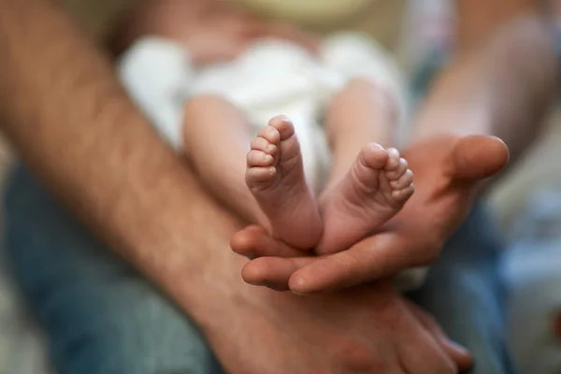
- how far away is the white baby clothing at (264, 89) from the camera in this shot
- 659 mm
